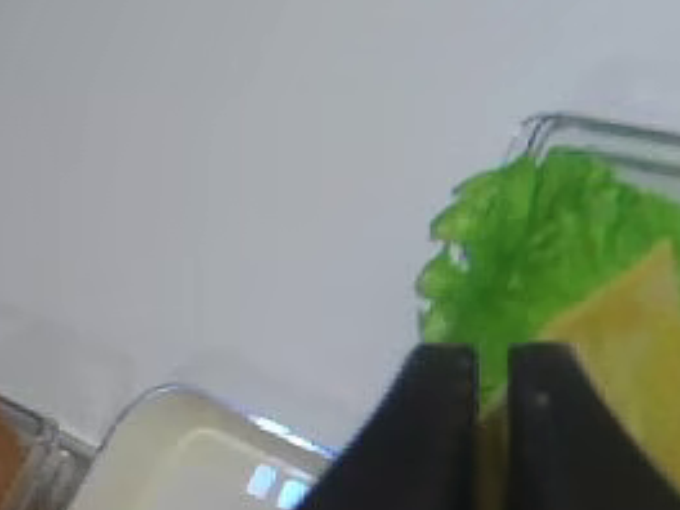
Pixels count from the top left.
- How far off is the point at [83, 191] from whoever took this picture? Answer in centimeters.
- 63.4 cm
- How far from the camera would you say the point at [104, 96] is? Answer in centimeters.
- 65.8 cm
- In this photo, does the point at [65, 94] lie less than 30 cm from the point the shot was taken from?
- nope
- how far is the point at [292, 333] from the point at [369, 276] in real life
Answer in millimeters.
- 40 mm
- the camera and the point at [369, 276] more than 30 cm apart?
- yep
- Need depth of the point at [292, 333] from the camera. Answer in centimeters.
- 52.5 cm
